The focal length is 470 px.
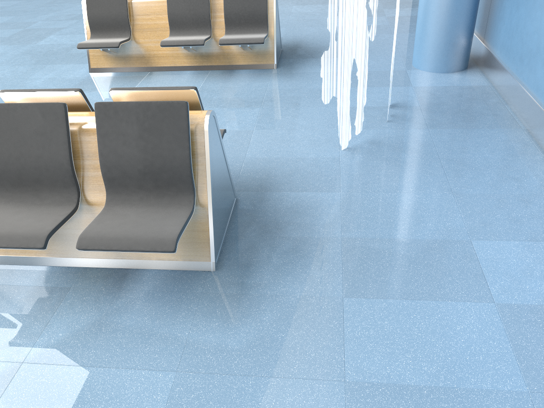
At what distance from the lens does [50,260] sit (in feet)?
8.97

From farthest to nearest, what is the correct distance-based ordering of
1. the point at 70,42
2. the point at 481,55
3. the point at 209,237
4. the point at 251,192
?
1. the point at 70,42
2. the point at 481,55
3. the point at 251,192
4. the point at 209,237

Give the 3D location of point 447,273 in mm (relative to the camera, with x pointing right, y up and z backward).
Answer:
(930, -371, -2504)

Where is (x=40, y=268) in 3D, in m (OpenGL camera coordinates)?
(-1.34, -0.37, -2.74)

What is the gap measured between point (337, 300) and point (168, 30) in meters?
4.25

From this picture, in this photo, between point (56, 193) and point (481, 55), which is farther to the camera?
point (481, 55)

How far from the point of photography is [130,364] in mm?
2138

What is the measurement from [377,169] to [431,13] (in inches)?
89.7

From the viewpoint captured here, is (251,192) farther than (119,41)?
No

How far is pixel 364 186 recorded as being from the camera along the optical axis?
325cm

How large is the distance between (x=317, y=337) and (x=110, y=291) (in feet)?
3.74

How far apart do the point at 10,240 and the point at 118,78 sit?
3.60m

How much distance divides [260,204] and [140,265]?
89cm

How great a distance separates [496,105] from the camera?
424 centimetres

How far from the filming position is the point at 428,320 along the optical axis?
2253mm

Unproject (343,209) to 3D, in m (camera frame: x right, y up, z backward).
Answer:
(0.47, -0.04, -3.04)

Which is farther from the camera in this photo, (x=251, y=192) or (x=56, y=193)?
(x=251, y=192)

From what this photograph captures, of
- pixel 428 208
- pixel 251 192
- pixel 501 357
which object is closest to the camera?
pixel 501 357

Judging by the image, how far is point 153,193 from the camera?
252 cm

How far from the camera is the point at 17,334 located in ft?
7.64

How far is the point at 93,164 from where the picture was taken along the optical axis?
2.56 metres

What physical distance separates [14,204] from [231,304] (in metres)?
1.33

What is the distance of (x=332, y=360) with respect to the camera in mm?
2096
